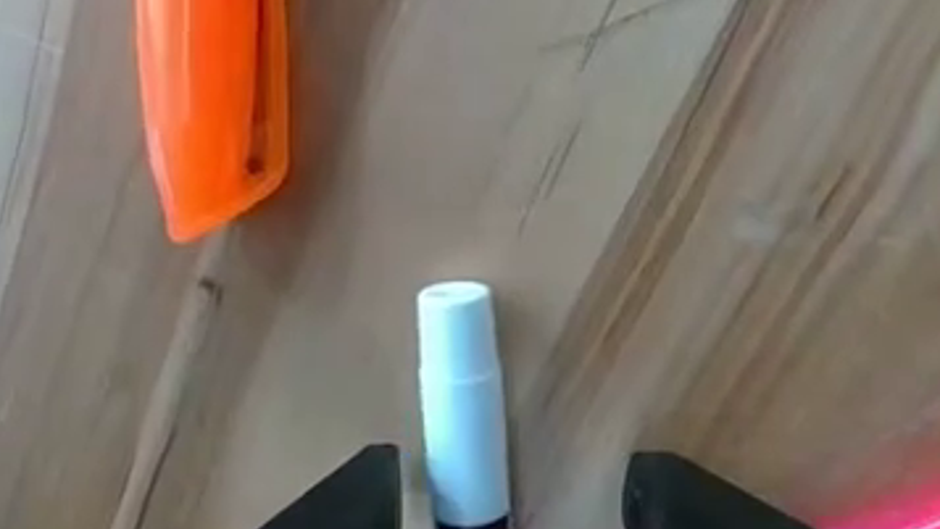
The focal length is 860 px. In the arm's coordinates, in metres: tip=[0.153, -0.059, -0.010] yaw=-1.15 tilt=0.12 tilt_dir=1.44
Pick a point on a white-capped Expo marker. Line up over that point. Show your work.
White-capped Expo marker: pixel (464, 482)
Where the gripper would land: (538, 495)
Error right in the picture ≈ -0.008 m
Error up in the picture ≈ 0.006 m
Picture right, in the arm's axes = (cos(yaw), sin(yaw)) = (cos(-1.15), sin(-1.15)) = (0.408, -0.913)
Picture up, in the arm's axes = (-sin(yaw), cos(yaw)) = (0.913, 0.408)
Move = error right × picture right + error up × picture up = -0.008 × (0.408, -0.913) + 0.006 × (0.913, 0.408) = (0.002, 0.010) m
New position = tip + move = (0.153, -0.059) + (0.002, 0.010) = (0.155, -0.049) m
Length of the move = √(0.002² + 0.010²) = 0.010 m
Lined up before the move (within 0.02 m)? 0.010 < 0.02, so yes
